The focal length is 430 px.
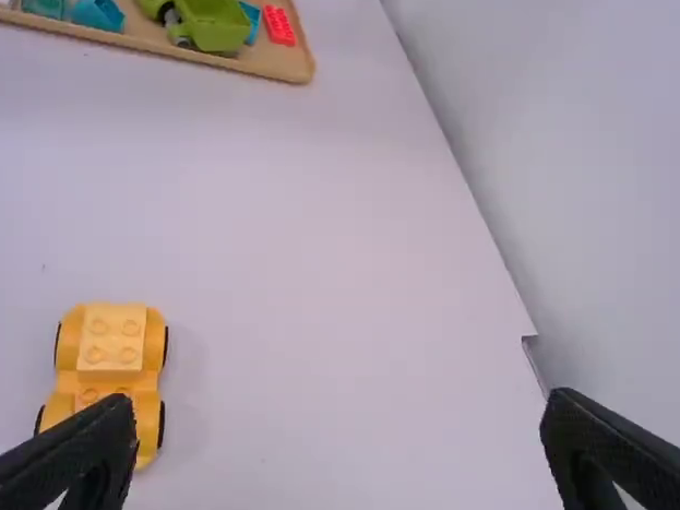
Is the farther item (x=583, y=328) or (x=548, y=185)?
(x=548, y=185)

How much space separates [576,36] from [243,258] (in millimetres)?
424

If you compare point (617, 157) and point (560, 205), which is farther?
point (560, 205)

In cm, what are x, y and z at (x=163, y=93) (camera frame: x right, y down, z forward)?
(-17.0, -15.5, 41.0)

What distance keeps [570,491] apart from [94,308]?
0.245 metres

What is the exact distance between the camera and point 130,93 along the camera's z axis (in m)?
0.392

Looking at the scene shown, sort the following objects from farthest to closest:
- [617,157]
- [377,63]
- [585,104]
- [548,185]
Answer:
[377,63] → [548,185] → [585,104] → [617,157]

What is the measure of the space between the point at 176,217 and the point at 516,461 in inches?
13.54

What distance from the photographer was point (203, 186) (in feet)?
1.212

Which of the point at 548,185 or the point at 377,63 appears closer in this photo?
the point at 548,185

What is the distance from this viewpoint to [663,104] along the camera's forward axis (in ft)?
1.259

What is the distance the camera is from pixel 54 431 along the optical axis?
7.3 centimetres

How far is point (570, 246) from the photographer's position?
17.78 inches

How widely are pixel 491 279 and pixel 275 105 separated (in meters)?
0.305

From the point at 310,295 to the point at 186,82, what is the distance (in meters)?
0.258

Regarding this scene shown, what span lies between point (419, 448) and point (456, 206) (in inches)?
11.47

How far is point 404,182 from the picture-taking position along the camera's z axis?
494 mm

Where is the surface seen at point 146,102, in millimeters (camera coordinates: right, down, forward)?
(-179, -142, 395)

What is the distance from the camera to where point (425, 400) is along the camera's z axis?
1.138ft

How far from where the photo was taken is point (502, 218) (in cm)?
53.2

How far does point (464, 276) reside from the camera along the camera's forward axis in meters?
0.451

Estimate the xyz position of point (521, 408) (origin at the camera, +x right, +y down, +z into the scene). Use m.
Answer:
(0.165, 0.140, 0.386)

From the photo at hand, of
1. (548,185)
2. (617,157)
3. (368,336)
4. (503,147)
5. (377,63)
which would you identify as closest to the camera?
(368,336)
